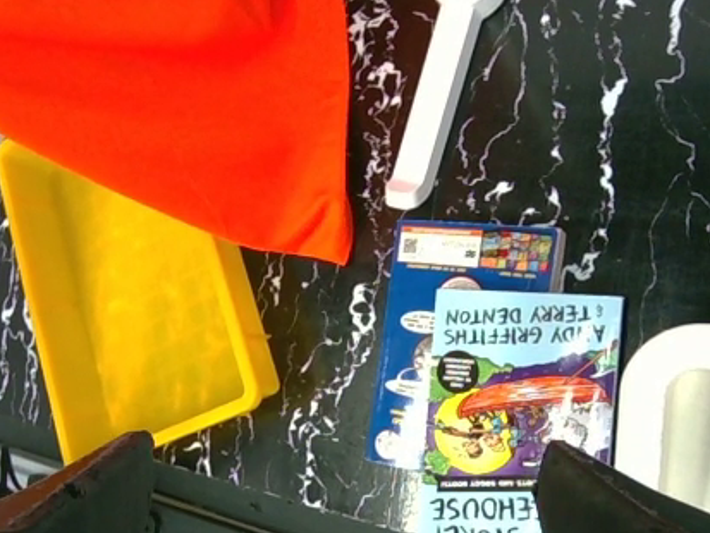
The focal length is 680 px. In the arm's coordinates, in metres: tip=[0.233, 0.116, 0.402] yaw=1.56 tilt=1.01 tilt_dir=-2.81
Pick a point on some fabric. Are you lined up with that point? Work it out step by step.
Fabric: at (176, 67)
Going straight down, the gripper lands at: (589, 407)
Gap right in the image ≈ -0.229 m
Gap up in the image ≈ 0.227 m
Image right, in the arm's axes = (cos(yaw), sin(yaw)) = (cos(1.56), sin(1.56)) = (0.011, 1.000)
Image up, in the arm's axes = (-sin(yaw), cos(yaw)) = (-1.000, 0.011)
Move = gap right · image right + gap up · image up = -0.229 · (0.011, 1.000) + 0.227 · (-1.000, 0.011) = (-0.230, -0.227) m
New position = tip + move = (0.233, 0.116) + (-0.230, -0.227) = (0.003, -0.111) m
Distance to move = √((-0.230)² + (-0.227)²) = 0.323 m
Lined up (within 0.02 m)? 0.323 ≥ 0.02, so no
